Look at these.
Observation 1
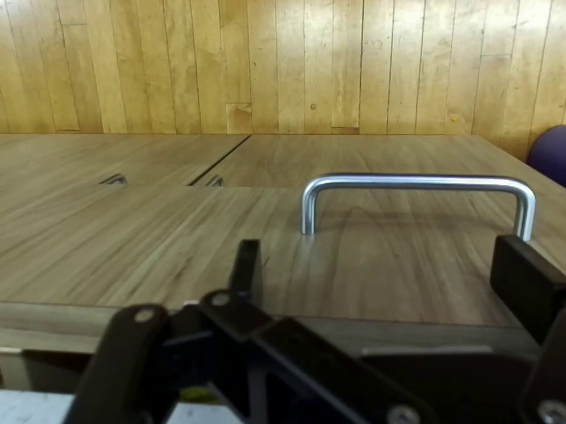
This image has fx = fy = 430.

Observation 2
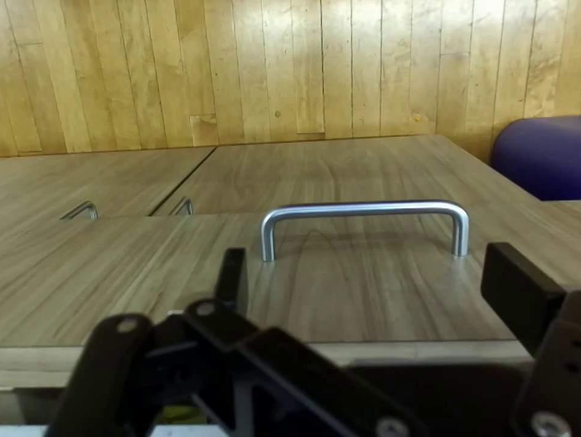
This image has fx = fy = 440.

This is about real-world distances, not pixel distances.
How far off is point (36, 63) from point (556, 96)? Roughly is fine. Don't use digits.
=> One hundred seven centimetres.
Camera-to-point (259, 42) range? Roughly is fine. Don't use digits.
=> Eighty-eight centimetres.
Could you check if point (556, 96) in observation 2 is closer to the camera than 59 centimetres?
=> No.
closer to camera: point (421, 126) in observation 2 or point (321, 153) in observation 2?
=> Point (321, 153) in observation 2.
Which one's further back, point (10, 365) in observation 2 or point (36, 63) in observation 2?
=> Point (36, 63) in observation 2.
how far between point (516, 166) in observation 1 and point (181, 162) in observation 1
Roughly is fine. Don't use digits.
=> Forty-seven centimetres.
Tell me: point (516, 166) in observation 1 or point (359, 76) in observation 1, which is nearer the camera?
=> Point (516, 166) in observation 1.
